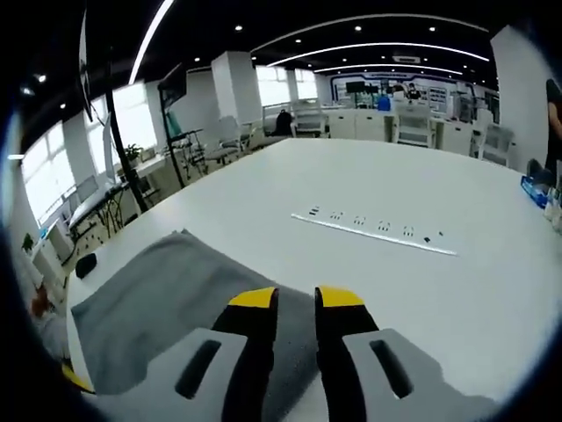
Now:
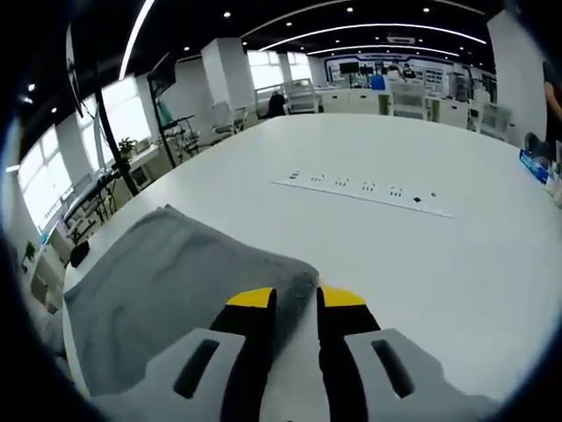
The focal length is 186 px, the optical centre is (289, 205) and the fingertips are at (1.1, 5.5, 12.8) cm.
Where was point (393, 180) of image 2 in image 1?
[404, 219]
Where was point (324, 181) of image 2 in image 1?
[342, 219]
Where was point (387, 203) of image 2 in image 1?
[397, 242]
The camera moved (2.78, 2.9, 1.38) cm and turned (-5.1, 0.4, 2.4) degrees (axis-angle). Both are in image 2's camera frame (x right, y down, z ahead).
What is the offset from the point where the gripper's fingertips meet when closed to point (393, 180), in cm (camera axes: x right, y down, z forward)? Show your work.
In image 1: (404, 219)
Lens distortion: too large to triangulate
Depth ≈ 25.3 cm
Right of the camera ≈ 16.0 cm
Down from the camera ≈ -3.8 cm
From the fingertips = (right, down, depth) - fingertips = (16.0, -3.8, 25.3) - (1.1, 5.5, 12.8) = (14.9, -9.3, 12.5) cm
Is that point where the fingertips would close? no
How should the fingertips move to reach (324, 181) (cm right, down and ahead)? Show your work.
In image 1: (342, 219)
Lens distortion: small
With the camera's turn undone = (342, 219) rotated by (5.1, -0.4, -2.4) degrees = (341, 200)
Disparity in y = 200 - 181 = 19 px
Pixels from centre = 200 - 205 = -5 px
Depth = (focal length · move down - pixels from centre · move ahead) / disparity = (186 · 2.9 - (-5) · 1.38) / 19 = (539.4 - (-6.9)) / 19 = 546.3 / 19 = 28.8 cm
Right of the camera = (x - centre x) · depth / focal length = (324 - 289) · 28.8 / 186 = 5.4 cm
Down from the camera = (y - centre y) · depth / focal length = (181 - 205) · 28.8 / 186 = -3.7 cm
From the fingertips = (right, down, depth) - fingertips = (5.4, -3.7, 28.8) - (1.1, 5.5, 12.8) = (4.3, -9.2, 16.0) cm
Is that point where the fingertips would close? no
